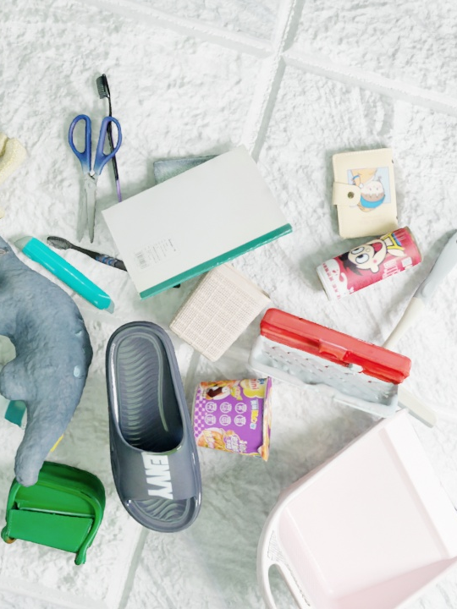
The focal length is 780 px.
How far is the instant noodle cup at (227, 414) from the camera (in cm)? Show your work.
Opposite edges: (265, 378), (265, 460)
Real span ≈ 10.9 cm
Apparent span = 460 - 378 = 82 px
Depth = focal length × real span / apparent span = 780 × 10.9 / 82 = 103.7 cm
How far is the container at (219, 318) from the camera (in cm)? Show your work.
Opposite edges: (246, 277), (191, 346)
Real span ≈ 11.5 cm
Apparent span = √((246 - 191)² + (346 - 277)²) = 88 px
Depth = focal length × real span / apparent span = 780 × 11.5 / 88 = 101.9 cm
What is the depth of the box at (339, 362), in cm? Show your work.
Opposite edges: (256, 338), (399, 390)
Real span ≈ 19.8 cm
Apparent span = √((399 - 256)² + (390 - 338)²) = 152 px
Depth = focal length × real span / apparent span = 780 × 19.8 / 152 = 101.6 cm
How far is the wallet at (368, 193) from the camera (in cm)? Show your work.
Opposite edges: (365, 149), (365, 237)
Real span ≈ 11.7 cm
Apparent span = 237 - 149 = 88 px
Depth = focal length × real span / apparent span = 780 × 11.7 / 88 = 103.7 cm
